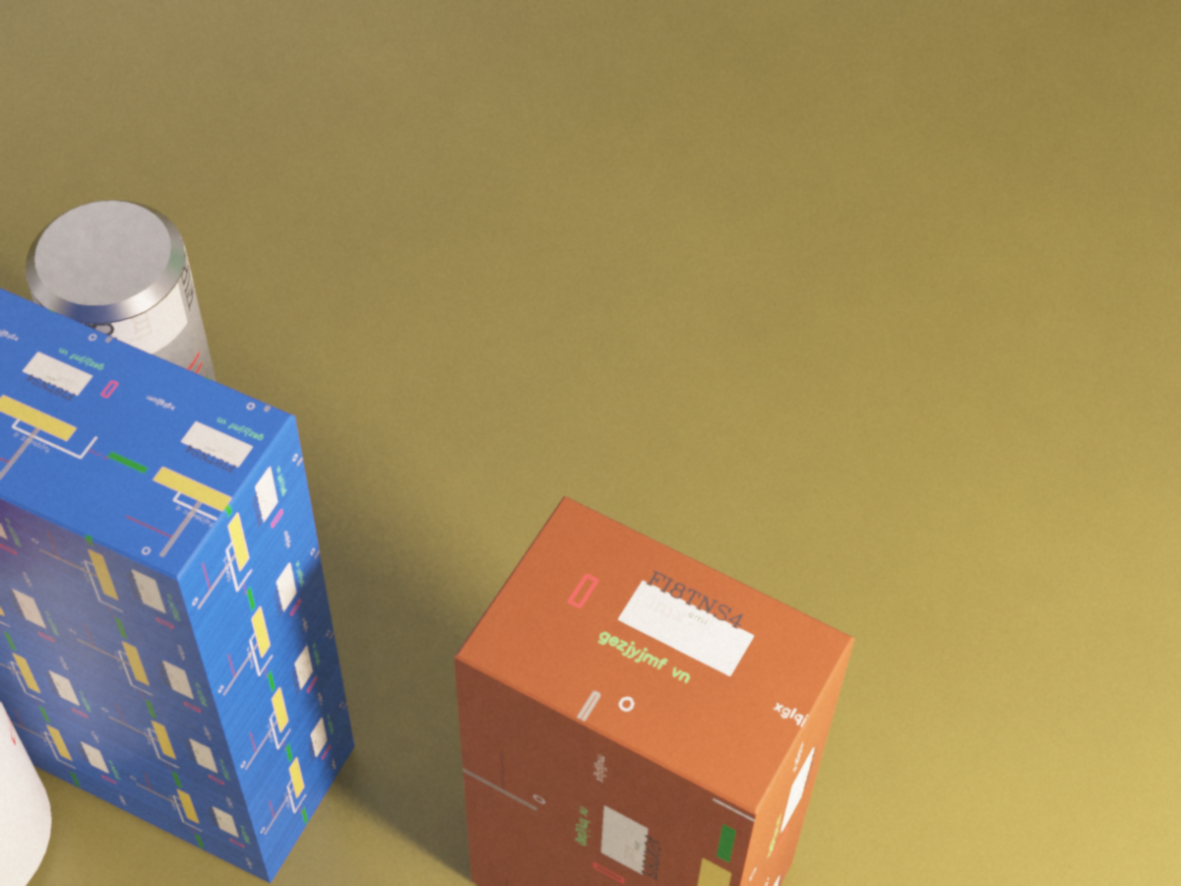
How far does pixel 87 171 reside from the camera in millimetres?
859

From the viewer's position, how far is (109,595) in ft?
1.764

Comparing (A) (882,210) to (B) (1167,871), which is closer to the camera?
(B) (1167,871)

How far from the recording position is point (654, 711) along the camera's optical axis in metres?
0.536

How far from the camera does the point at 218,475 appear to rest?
524mm

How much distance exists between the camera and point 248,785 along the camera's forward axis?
2.032 feet

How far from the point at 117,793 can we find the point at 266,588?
15.6 cm

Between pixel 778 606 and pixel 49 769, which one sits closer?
pixel 778 606

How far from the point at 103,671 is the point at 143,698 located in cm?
1.4

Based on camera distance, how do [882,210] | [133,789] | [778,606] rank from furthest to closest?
1. [882,210]
2. [133,789]
3. [778,606]

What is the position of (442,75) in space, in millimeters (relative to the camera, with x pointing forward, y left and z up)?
(895, 67, 166)

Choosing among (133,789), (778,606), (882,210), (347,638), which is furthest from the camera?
(882,210)

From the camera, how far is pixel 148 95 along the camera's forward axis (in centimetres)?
88.4

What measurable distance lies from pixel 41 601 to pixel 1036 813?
1.159ft

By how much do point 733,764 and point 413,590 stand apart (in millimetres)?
245

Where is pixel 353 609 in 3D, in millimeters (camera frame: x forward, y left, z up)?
(742, 89, -62)

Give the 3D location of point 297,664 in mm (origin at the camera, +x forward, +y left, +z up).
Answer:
(618, 91, -69)

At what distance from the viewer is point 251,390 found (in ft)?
2.613

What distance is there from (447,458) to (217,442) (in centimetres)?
25.4

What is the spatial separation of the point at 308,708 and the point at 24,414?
157 mm

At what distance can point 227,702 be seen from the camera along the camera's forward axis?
0.574 m

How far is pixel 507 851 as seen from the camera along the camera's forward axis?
64.0 cm
